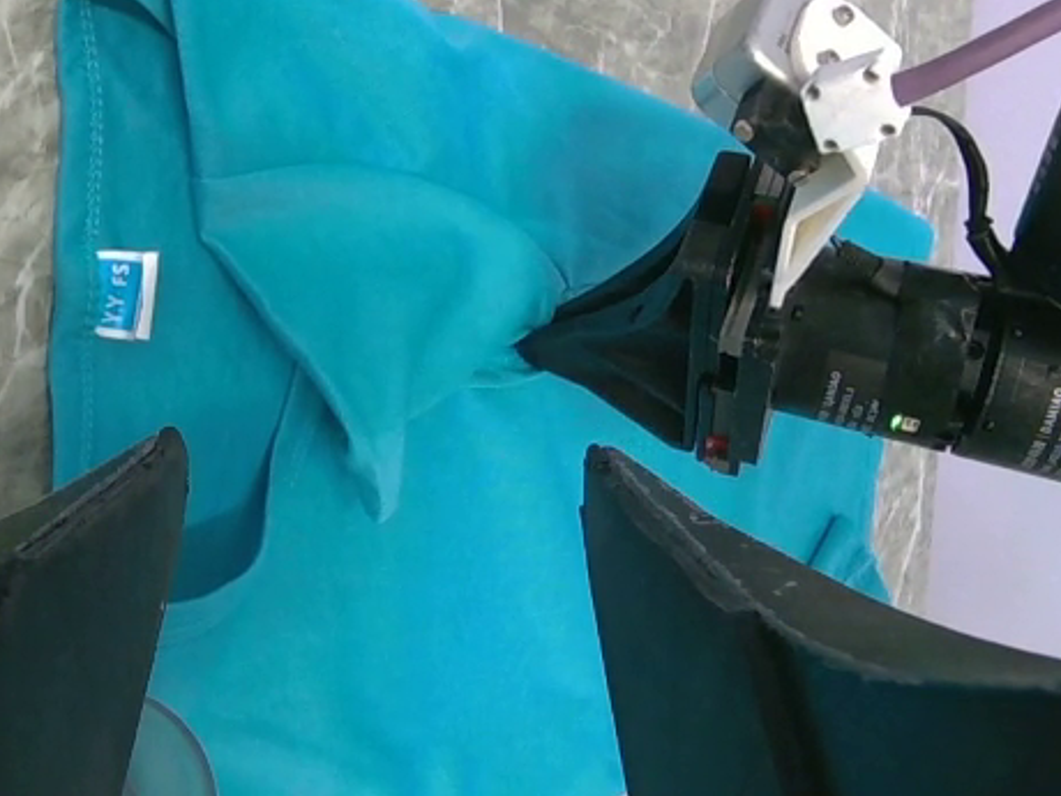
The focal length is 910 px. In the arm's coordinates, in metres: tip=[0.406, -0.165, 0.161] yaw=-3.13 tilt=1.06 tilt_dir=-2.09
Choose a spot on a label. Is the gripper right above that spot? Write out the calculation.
Label: pixel (128, 273)
Where the gripper would land: (63, 402)
Gap right in the image: about 0.018 m
Gap up in the image: about 0.038 m
Image right, in the arm's axes = (cos(yaw), sin(yaw)) = (cos(-3.13), sin(-3.13)) = (-1.000, -0.012)
Image up, in the arm's axes = (-sin(yaw), cos(yaw)) = (0.012, -1.000)
Move = gap right * image right + gap up * image up = 0.018 * (-1.000, -0.012) + 0.038 * (0.012, -1.000) = (-0.018, -0.038) m
Target = tip + move = (0.406, -0.165) + (-0.018, -0.038) = (0.388, -0.203) m
Distance to move = sqrt((-0.018)^2 + (-0.038)^2) = 0.042 m
Lined up (within 0.02 m)? 0.042 >= 0.02, so no
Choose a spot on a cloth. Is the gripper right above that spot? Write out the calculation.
Cloth: pixel (367, 185)
Where the gripper would land: (63, 402)
Gap right in the image: about 0.096 m
Gap up in the image: about 0.070 m
Image right, in the arm's axes = (cos(yaw), sin(yaw)) = (cos(-3.13), sin(-3.13)) = (-1.000, -0.012)
Image up, in the arm's axes = (-sin(yaw), cos(yaw)) = (0.012, -1.000)
Move = gap right * image right + gap up * image up = 0.096 * (-1.000, -0.012) + 0.070 * (0.012, -1.000) = (-0.095, -0.071) m
Target = tip + move = (0.406, -0.165) + (-0.095, -0.071) = (0.311, -0.236) m
Distance to move = sqrt((-0.095)^2 + (-0.071)^2) = 0.119 m
Lined up (within 0.02 m)? 0.119 >= 0.02, so no
